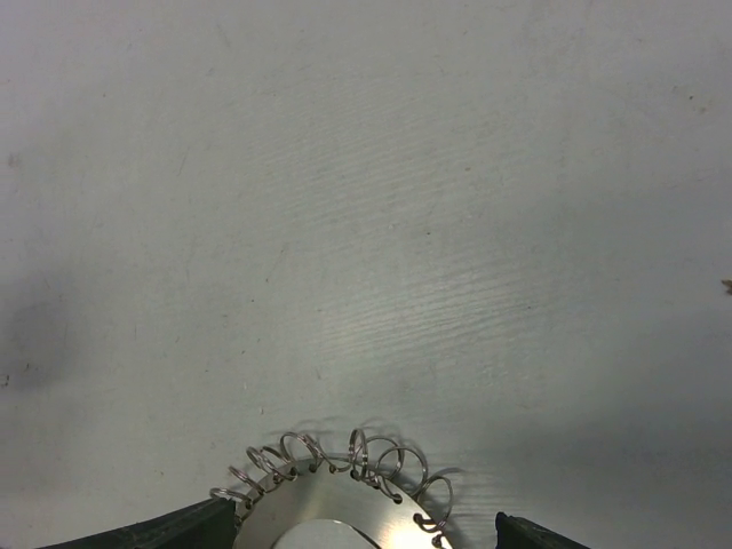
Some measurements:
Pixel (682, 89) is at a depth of 16.0 cm.
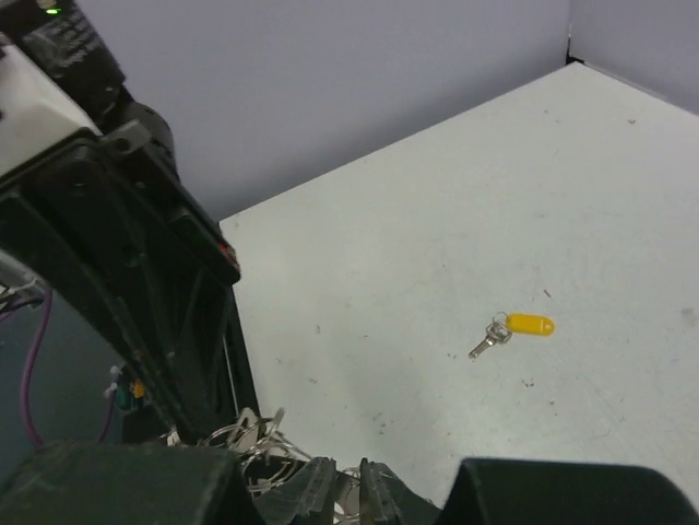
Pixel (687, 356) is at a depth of 39.0 cm.
